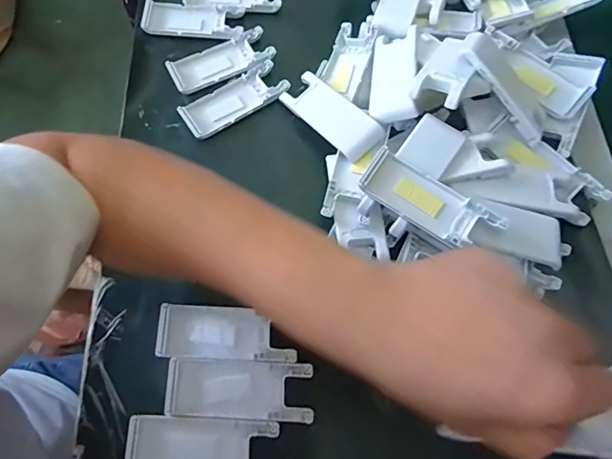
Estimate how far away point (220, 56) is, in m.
0.438
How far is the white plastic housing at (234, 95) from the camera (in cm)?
42.5
